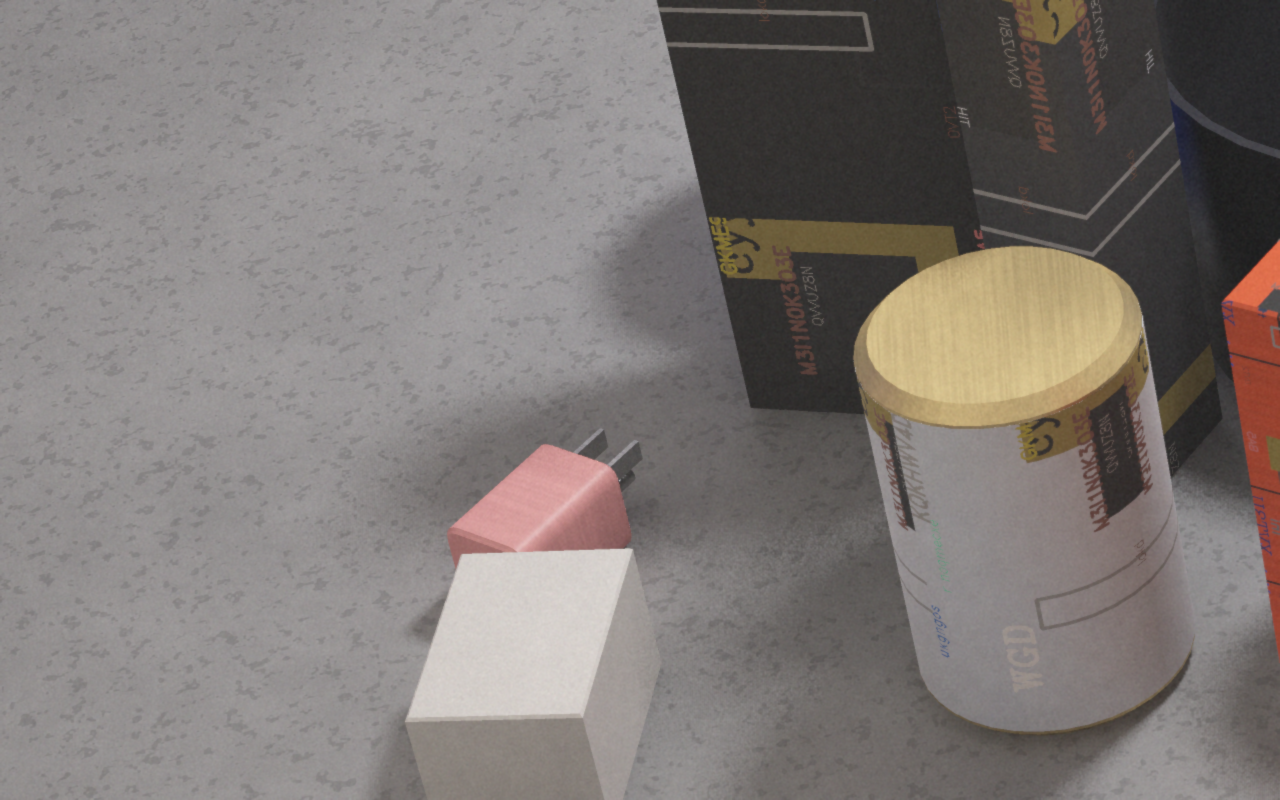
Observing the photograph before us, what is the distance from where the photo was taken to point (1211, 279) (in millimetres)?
1471

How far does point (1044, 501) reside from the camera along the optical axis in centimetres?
133.5

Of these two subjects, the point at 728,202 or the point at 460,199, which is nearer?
the point at 728,202

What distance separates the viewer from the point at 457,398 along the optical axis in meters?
1.558

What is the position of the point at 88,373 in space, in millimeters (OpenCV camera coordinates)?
(-167, -8, 1605)

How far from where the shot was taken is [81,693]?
1481 mm

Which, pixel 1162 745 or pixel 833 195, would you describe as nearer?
pixel 1162 745

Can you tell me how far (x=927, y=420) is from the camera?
1.326 meters

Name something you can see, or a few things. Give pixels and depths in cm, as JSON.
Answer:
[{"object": "box", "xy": [536, 678], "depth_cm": 137.9}]

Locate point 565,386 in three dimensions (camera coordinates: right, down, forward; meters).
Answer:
(-0.022, -0.004, 1.552)

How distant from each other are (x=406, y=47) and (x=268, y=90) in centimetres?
4.7

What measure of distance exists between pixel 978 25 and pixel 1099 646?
0.535 ft

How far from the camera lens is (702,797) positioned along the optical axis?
139.3cm

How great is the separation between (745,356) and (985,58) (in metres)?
0.165

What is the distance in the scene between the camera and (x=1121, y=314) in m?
1.340

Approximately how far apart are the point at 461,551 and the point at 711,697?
87mm

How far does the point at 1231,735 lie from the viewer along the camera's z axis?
1.372 m

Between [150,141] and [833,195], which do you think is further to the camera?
[150,141]
